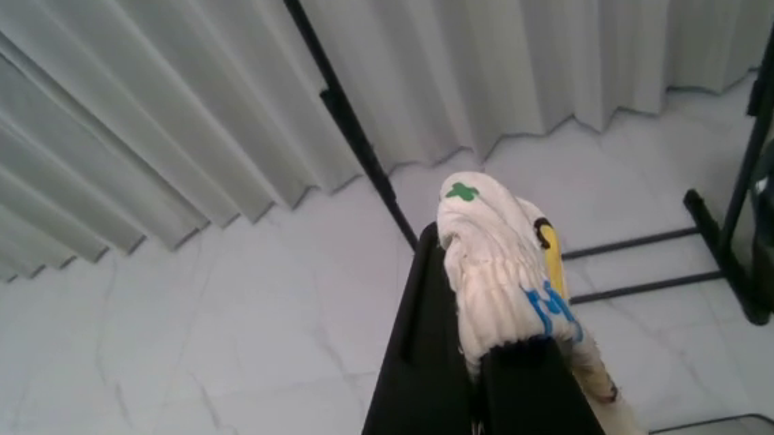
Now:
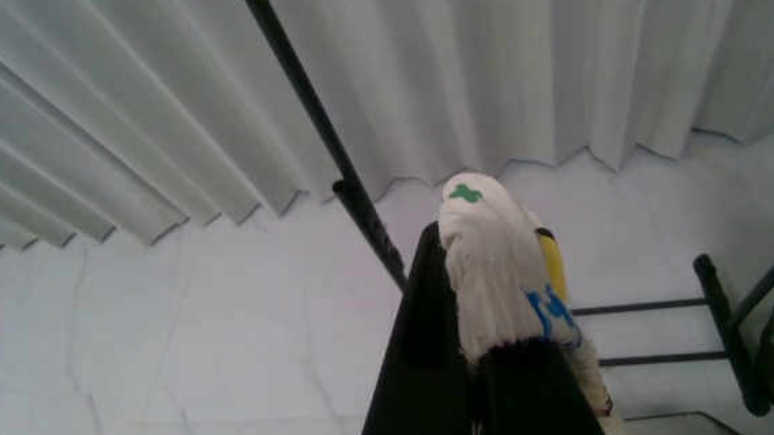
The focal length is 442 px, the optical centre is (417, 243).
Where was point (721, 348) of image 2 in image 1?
[716, 268]
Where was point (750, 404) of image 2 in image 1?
[750, 315]
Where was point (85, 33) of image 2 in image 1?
[117, 40]
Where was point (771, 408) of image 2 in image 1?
[772, 316]
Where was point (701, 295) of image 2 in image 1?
[692, 224]
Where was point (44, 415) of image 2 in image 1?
[75, 406]
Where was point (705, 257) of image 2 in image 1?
[692, 191]
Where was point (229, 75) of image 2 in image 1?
[239, 70]
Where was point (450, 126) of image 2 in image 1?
[441, 106]
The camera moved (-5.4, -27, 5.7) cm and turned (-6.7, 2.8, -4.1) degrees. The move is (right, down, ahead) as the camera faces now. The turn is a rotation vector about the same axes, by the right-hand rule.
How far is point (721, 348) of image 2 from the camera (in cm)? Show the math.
In image 1: (716, 268)
Lens distortion: small
Without the rotation = (716, 268) rotated by (6.7, -2.8, 4.1) degrees = (684, 236)
Disparity in y = 236 - 348 = -112 px
Pixels from centre = 236 - 243 = -7 px
Depth = (focal length × move down - pixels from centre × move ahead) / disparity = (442 × (-27) - (-7) × 5.7) / (-112) = (-11934 - (-39.9)) / (-112) = -11894.1 / (-112) = 106.2 cm
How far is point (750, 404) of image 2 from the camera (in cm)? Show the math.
In image 1: (750, 315)
Lens distortion: small
Without the rotation = (750, 315) rotated by (6.7, -2.8, 4.1) degrees = (709, 283)
Disparity in y = 283 - 404 = -121 px
Pixels from centre = 283 - 243 = 40 px
Depth = (focal length × move down - pixels from centre × move ahead) / disparity = (442 × (-27) - 40 × 5.7) / (-121) = (-11934 - 228) / (-121) = -12162 / (-121) = 100.5 cm
